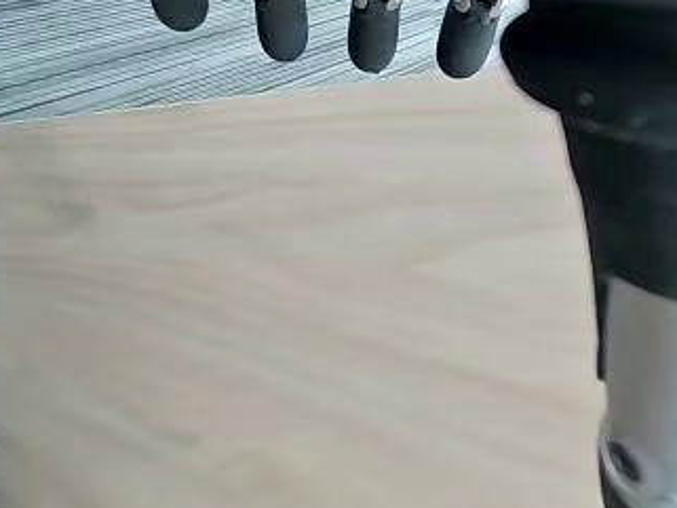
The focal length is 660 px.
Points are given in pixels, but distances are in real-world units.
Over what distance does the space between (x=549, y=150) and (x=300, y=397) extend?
15.9 centimetres

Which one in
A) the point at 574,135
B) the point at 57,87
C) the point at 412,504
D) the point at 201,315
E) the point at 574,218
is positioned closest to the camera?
the point at 574,135

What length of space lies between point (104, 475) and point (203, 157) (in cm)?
23.8

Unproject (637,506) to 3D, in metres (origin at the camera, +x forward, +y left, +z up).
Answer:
(0.087, -0.038, -0.032)

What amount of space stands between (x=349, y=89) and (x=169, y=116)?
0.122 metres

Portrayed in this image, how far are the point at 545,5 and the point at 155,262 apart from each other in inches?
12.90

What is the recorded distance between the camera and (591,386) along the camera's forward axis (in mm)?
211

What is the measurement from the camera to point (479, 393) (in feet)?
0.782

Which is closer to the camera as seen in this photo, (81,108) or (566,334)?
(566,334)

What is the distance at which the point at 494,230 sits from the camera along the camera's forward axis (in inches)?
8.86

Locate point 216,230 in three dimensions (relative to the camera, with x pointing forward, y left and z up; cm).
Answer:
(32.6, 6.0, 1.2)

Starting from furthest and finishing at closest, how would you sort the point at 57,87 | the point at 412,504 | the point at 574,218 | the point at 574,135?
1. the point at 57,87
2. the point at 412,504
3. the point at 574,218
4. the point at 574,135

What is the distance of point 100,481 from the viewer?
0.442 metres

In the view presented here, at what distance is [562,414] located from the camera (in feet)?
0.717

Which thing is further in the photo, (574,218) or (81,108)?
(81,108)

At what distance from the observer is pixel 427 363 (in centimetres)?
25.2

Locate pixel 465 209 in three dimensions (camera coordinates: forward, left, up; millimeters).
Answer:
(231, -45, 16)

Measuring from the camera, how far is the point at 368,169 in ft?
0.847

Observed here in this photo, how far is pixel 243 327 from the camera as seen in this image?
1.057 feet

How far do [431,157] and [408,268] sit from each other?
0.143ft

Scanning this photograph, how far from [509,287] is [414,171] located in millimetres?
54

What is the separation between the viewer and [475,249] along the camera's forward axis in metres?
0.231

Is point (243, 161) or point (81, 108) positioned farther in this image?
point (81, 108)
